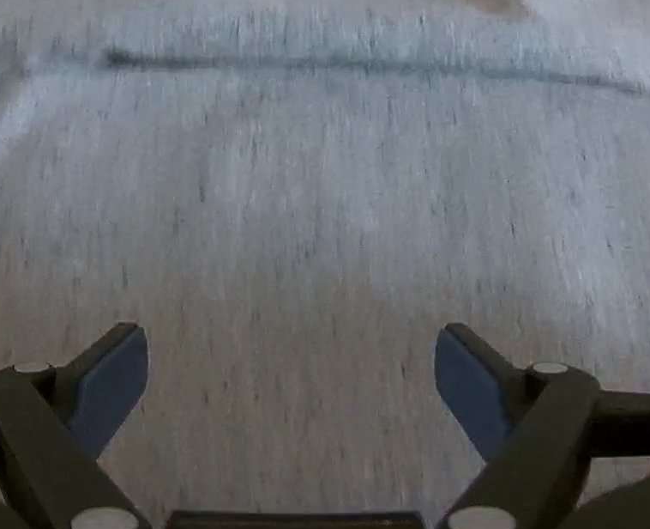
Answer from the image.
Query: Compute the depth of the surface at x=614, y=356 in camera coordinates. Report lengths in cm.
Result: Looks like 22.7 cm.
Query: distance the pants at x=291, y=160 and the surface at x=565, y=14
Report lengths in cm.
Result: Estimated: 16.3 cm.
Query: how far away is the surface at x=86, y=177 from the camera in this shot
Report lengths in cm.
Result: That's 24.2 cm.
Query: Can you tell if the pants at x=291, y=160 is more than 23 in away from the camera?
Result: no
